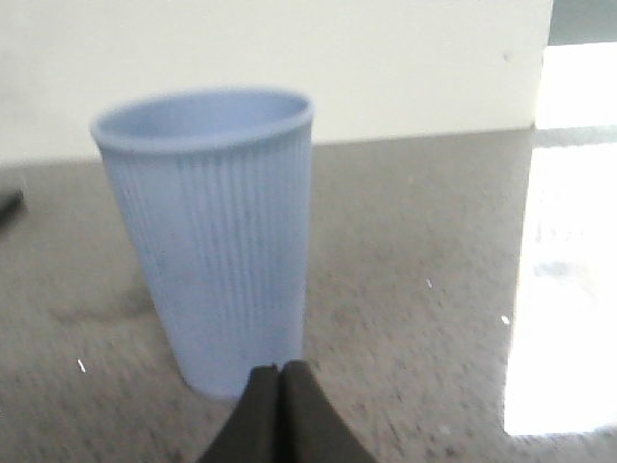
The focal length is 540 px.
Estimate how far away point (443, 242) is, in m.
0.344
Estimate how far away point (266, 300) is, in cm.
20.7
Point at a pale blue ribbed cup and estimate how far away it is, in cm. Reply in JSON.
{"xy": [208, 167], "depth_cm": 17.3}
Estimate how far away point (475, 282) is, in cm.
29.9
